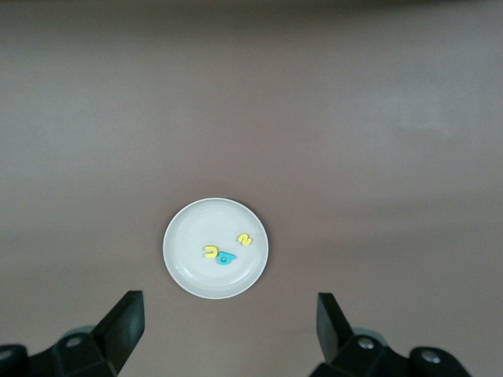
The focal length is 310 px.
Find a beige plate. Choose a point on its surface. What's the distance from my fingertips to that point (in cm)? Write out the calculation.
Where the fingertips would meet: at (233, 300), depth: about 16.4 cm
Beige plate: at (205, 221), depth: about 58.8 cm
Ahead = object depth - fingertip depth = 58.8 - 16.4 = 42.4 cm
Right of the fingertips: about -8.2 cm
Down from the fingertips: about 0.1 cm
Straight-line distance = sqrt(ahead^2 + right^2 + down^2) = sqrt(42.4^2 + (-8.2)^2 + 0.1^2) = 43.2 cm
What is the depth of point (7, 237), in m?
0.578
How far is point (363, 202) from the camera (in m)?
0.602
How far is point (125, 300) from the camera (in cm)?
13.6
